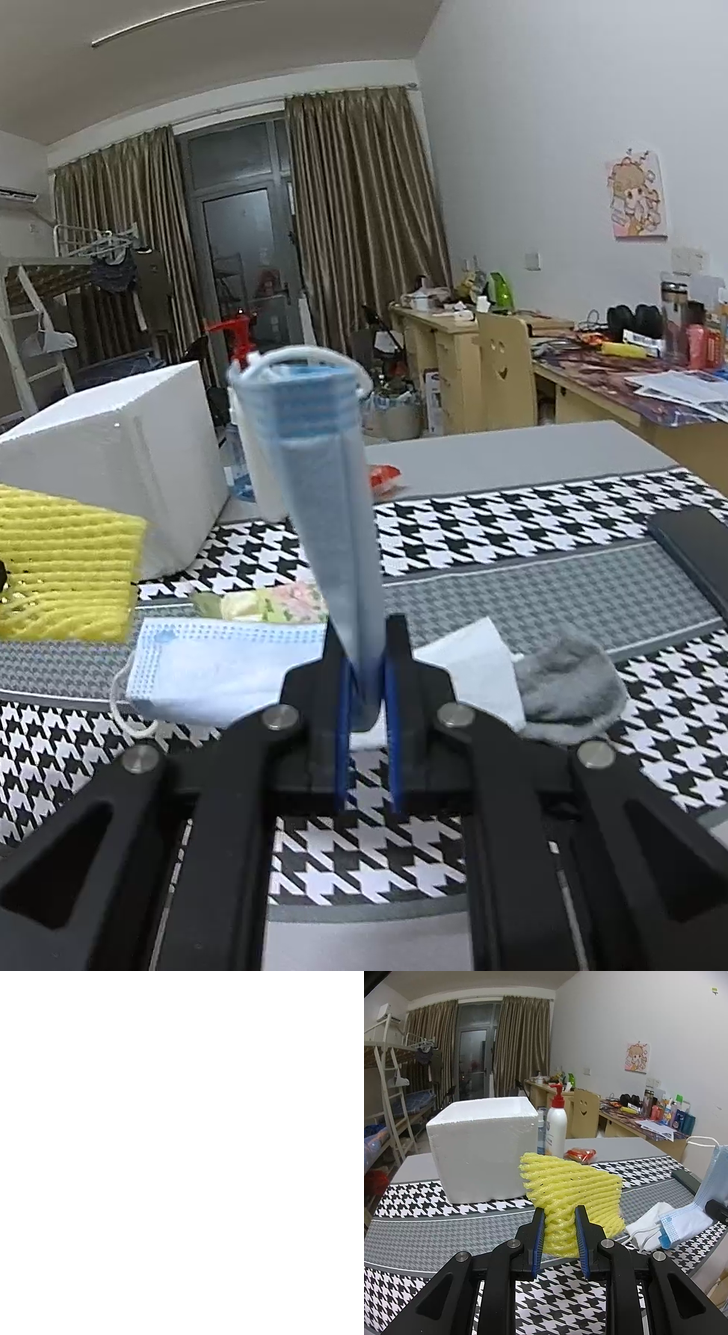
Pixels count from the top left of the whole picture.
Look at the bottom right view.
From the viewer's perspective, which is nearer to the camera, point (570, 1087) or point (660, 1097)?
point (660, 1097)

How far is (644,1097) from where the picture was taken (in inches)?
44.42

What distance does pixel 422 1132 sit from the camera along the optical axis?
2.592 m

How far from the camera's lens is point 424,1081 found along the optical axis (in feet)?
8.913

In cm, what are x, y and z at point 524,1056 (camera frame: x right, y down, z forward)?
(-49.9, -208.6, 329.4)

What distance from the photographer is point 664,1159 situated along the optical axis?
521 mm

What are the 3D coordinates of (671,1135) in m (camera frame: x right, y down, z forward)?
(0.724, -0.119, 0.807)

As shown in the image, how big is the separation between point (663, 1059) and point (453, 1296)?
163.9 cm

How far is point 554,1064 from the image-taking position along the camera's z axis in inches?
126.57

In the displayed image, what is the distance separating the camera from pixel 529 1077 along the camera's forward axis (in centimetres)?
353.0

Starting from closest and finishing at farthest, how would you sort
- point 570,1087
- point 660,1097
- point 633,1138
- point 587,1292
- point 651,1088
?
1. point 587,1292
2. point 633,1138
3. point 660,1097
4. point 651,1088
5. point 570,1087

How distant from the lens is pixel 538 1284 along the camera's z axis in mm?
173

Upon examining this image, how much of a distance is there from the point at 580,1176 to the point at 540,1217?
46mm

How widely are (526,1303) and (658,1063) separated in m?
1.654

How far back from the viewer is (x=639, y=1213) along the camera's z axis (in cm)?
29.2

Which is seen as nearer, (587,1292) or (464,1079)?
(587,1292)

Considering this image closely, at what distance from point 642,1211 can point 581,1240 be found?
0.289 meters
